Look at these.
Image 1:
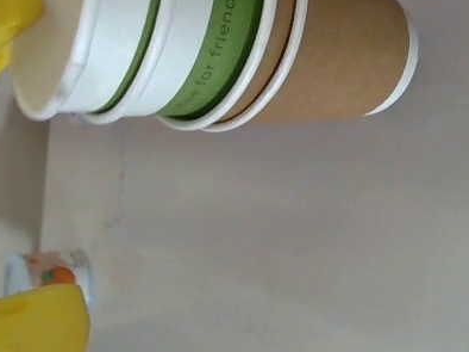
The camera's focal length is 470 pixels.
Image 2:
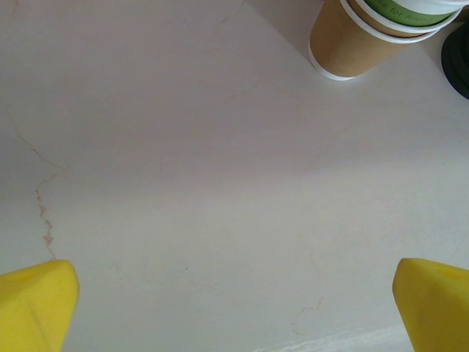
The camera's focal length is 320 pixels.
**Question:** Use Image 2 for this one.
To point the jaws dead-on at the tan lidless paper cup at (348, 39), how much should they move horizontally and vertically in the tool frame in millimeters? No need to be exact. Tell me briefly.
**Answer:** 86 millimetres right and 50 millimetres up, then it's aligned.

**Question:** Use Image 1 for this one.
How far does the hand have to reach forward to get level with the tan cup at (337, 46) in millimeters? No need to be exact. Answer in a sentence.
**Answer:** The tan cup at (337, 46) is 91 millimetres ahead.

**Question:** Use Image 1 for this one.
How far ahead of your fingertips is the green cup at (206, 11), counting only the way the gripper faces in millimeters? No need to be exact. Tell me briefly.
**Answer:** About 59 millimetres along the axis.

